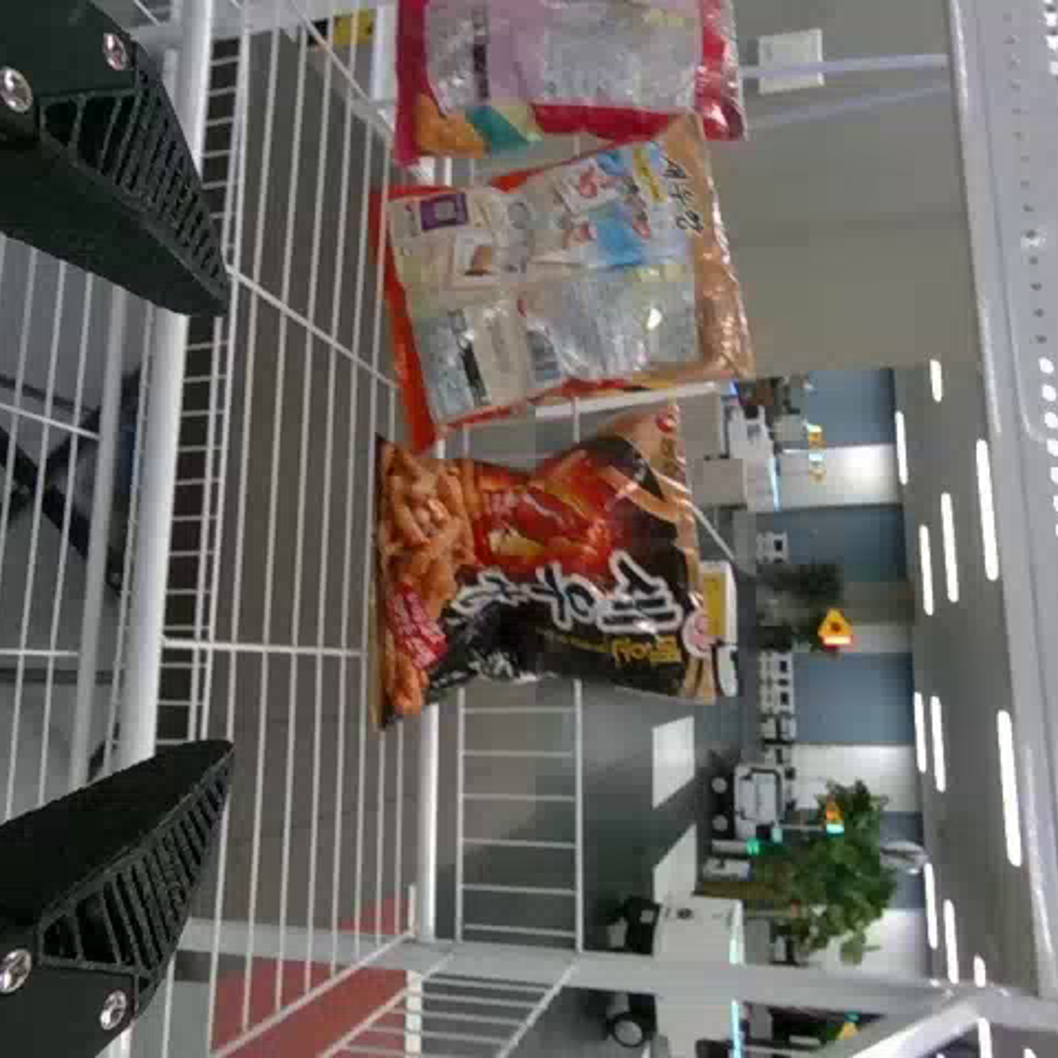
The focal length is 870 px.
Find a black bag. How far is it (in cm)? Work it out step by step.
Position in the image: (541, 563)
Opposite edges: (375, 578), (698, 551)
Size in the image = sqrt((698 - 375)**2 + (578 - 551)**2) = 324 px
Real size ~ 17.7 cm
Distance = focal length * real size / size in the image = 870 * 17.7 / 324 = 47.5 cm
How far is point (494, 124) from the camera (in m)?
0.552
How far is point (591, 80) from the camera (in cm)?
53.4
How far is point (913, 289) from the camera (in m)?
1.757
